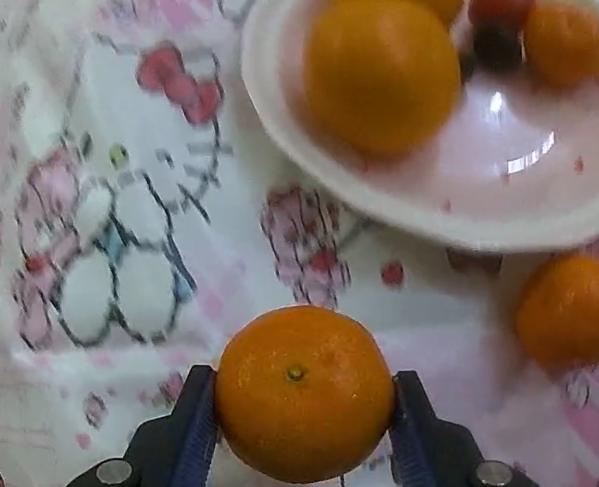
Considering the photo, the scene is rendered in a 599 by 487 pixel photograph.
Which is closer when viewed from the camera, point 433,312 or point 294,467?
point 294,467

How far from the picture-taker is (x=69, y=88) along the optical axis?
195mm

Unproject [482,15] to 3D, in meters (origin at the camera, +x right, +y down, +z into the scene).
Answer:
(0.092, -0.116, 0.211)

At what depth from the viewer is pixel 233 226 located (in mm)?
182

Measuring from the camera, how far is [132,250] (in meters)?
0.165

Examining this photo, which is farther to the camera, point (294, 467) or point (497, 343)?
point (497, 343)

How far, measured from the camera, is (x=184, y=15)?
0.213m

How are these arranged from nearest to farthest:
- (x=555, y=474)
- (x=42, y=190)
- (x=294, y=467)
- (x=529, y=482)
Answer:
1. (x=529, y=482)
2. (x=294, y=467)
3. (x=555, y=474)
4. (x=42, y=190)

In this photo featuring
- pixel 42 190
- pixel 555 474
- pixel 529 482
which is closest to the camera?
pixel 529 482

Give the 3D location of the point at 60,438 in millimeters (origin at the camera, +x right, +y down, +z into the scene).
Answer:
(-85, 68, 145)

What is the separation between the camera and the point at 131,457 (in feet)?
0.270

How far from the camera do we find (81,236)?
0.554 feet

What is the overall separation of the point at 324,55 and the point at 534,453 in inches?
6.50

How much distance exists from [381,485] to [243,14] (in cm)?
21.6

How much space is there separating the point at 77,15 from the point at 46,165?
8.7cm

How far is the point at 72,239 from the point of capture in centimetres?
17.0

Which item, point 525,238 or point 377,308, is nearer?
point 525,238

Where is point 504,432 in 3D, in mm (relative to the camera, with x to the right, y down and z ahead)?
(75, 69, 154)

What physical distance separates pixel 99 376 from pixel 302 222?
95mm

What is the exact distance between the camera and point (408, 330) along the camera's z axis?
0.556 feet

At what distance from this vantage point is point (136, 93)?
19.1cm

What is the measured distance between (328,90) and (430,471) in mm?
132

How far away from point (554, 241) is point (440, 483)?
106mm
